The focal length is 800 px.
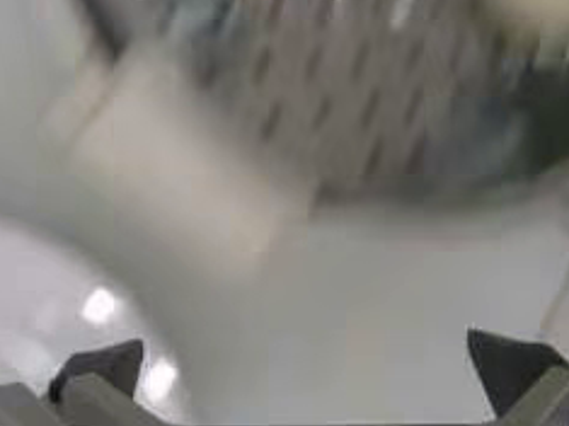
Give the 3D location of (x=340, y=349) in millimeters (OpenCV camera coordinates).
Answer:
(37, 90, 538)

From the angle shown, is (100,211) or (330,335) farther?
(330,335)

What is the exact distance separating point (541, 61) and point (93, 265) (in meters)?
0.269

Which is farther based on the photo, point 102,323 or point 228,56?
point 102,323

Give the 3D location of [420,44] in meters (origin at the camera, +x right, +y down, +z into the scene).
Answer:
(0.064, -0.080, 0.378)

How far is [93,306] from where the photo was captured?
439 mm

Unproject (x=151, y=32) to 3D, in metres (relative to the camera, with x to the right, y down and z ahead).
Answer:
(-0.053, -0.072, 0.312)

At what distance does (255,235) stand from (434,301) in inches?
11.87

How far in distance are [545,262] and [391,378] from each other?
15.3cm

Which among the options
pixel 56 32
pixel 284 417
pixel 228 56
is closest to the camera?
pixel 228 56

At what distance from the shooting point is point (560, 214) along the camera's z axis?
0.608 meters

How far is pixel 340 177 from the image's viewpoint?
0.362 metres

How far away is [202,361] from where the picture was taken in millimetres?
497

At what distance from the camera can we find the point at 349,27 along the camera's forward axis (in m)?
0.361

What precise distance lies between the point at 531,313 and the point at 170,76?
422mm

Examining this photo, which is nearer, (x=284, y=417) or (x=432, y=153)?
(x=432, y=153)

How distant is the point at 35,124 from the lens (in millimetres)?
442

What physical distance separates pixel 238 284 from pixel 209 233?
218mm

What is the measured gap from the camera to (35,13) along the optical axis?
436 mm

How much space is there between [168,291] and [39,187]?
0.099m

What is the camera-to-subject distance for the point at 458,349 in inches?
22.79

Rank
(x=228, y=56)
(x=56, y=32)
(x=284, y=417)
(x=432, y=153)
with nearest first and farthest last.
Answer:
(x=228, y=56) < (x=432, y=153) < (x=56, y=32) < (x=284, y=417)

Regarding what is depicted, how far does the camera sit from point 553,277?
610 mm
